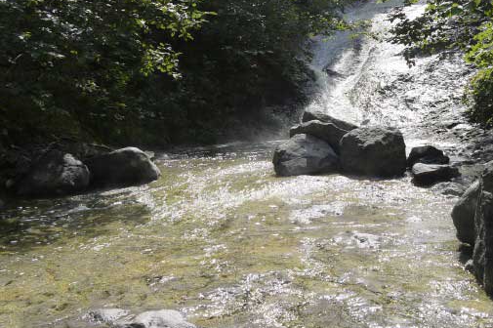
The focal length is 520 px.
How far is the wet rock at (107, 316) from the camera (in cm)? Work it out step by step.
Endpoints: (87, 313), (127, 316)
Physical size ≈ 31.7 cm
Size in pixels = √((127 − 87)² + (316 − 313)²) = 40 px
Distance from the camera = focal length × physical size ÷ size in pixels = 520 × 31.7 ÷ 40 = 412.1 cm
